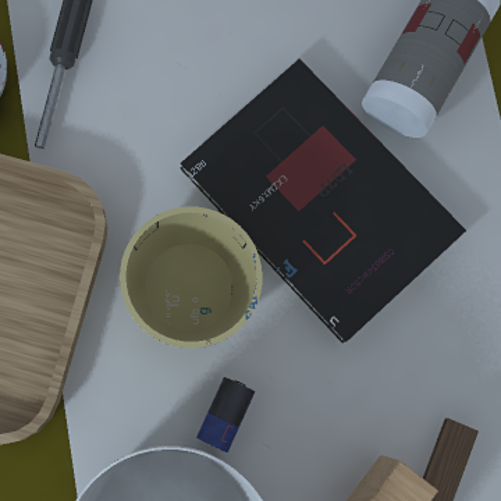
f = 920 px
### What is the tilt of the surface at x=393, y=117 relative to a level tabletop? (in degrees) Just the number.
90

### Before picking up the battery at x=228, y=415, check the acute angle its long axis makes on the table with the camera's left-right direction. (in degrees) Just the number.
66

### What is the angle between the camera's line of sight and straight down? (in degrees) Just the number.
10

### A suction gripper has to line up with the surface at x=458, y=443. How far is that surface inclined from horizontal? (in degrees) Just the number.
0

